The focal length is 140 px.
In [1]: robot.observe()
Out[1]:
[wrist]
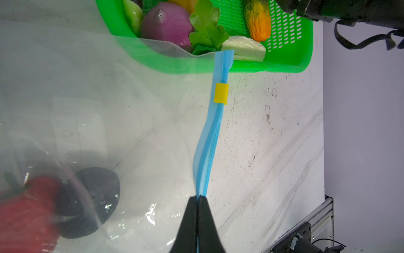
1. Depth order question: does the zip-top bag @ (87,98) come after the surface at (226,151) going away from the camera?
no
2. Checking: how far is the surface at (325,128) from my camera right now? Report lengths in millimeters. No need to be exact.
approx. 582 millimetres
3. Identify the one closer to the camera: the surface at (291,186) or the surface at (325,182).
the surface at (291,186)
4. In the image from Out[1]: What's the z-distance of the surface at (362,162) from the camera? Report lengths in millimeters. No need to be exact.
approx. 516 millimetres
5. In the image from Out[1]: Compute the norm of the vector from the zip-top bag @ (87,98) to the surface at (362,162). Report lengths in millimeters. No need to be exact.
approx. 825 millimetres
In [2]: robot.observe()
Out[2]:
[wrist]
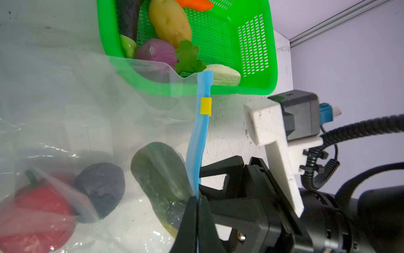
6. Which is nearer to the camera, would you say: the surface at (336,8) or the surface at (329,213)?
the surface at (329,213)
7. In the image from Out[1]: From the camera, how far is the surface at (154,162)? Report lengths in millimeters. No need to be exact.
approx. 230 millimetres
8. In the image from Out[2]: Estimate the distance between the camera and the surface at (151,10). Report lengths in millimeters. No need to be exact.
approx. 247 millimetres
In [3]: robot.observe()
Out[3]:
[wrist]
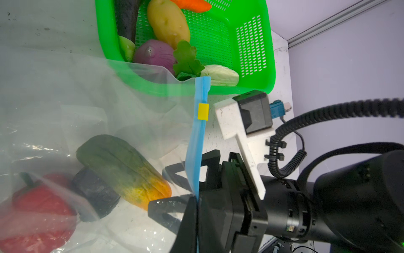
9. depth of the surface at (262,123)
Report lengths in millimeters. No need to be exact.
approx. 121 millimetres
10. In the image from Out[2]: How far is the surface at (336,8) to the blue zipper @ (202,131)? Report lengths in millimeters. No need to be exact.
approx. 751 millimetres
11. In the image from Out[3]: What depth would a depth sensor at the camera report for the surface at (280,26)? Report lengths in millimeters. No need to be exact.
approx. 578 millimetres
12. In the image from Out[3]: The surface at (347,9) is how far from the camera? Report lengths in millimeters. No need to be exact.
approx. 516 millimetres
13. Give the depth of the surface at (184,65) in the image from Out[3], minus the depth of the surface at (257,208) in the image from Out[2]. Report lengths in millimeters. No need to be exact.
123 millimetres
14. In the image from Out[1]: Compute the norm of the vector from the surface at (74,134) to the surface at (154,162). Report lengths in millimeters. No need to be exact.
approx. 110 millimetres
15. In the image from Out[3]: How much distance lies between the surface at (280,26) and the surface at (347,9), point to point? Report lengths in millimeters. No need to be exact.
approx. 221 millimetres
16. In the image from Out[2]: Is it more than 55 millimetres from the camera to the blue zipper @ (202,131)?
yes
